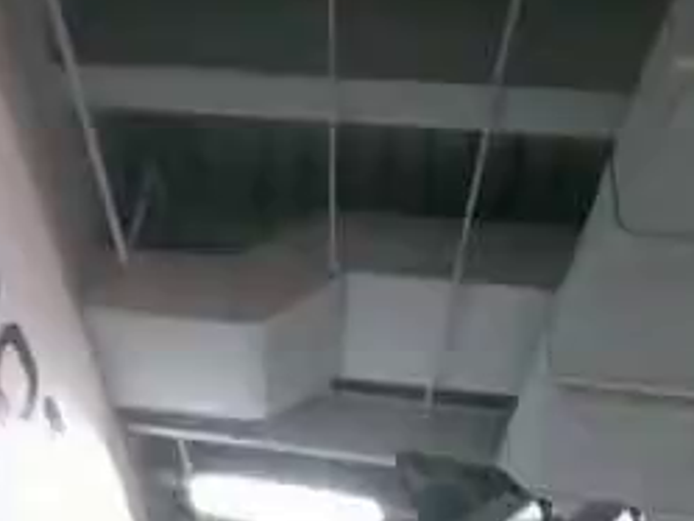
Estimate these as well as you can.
How far is point (x=386, y=76) from where the picture was taken? In cm, please. Format: JSON
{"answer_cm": 93}
How far from the camera would you say point (x=383, y=82) is? In cm, please. Format: JSON
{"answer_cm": 93}
Who is nearer to the camera, point (x=299, y=54) or point (x=146, y=193)? Format: JSON
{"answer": "point (x=299, y=54)"}
depth of point (x=397, y=282)
In cm, please. Format: JSON
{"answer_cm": 116}
What's the camera depth reading for point (x=464, y=6)? In cm, please. Format: JSON
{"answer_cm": 97}
the depth at point (x=213, y=18)? In cm, please. Format: JSON
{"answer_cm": 96}
